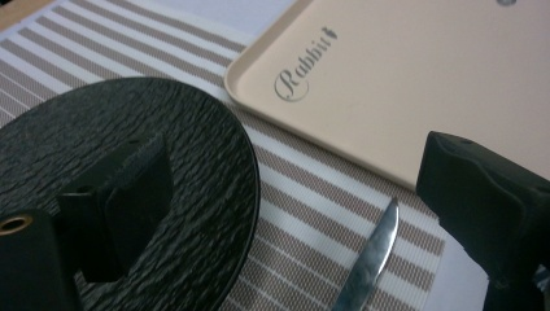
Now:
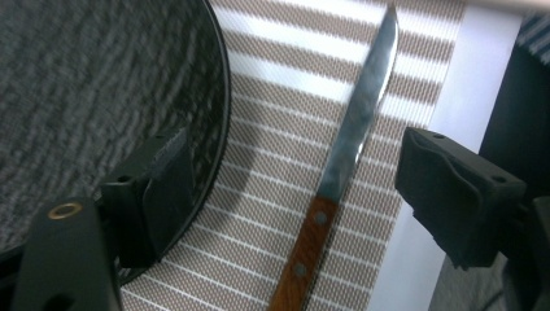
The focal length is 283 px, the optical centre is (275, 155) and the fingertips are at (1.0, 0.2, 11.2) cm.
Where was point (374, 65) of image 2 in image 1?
[377, 241]
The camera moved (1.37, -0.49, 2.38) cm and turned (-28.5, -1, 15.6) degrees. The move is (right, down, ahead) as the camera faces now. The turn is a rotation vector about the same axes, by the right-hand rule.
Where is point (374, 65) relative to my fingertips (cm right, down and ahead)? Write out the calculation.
Same point in image 1: (377, 241)
Lens distortion: small
With the camera's turn undone = (377, 241) rotated by (28.5, 1, -15.6) degrees = (383, 67)
Disparity in x = 383 − 374 = 9 px, too small to triangulate
Depth by eye ≈ 14.6 cm
Right of the camera = (x − centre x) × depth / focal length = (374 − 275) × 14.6 / 283 = 5.1 cm
Down from the camera = (y − centre y) × depth / focal length = (65 − 155) × 14.6 / 283 = -4.6 cm
From the fingertips = (right, down, depth) − fingertips = (5.1, -4.6, 14.6) − (1.0, 0.2, 11.2) = (4.1, -4.8, 3.4) cm
Would the fingertips close on that exact spot? no
